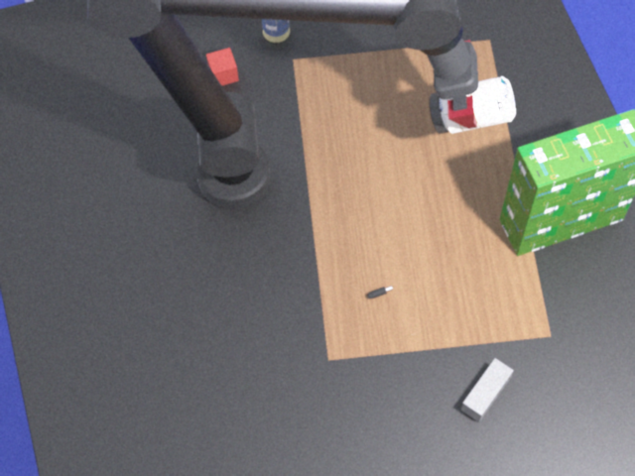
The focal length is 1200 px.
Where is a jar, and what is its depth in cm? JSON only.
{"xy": [485, 103], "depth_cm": 163.7}
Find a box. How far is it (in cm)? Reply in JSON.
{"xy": [571, 183], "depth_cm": 156.2}
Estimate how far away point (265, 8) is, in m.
1.400
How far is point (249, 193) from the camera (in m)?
1.738
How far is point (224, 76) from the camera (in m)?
1.843
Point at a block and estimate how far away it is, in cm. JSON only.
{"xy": [487, 390], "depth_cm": 160.3}
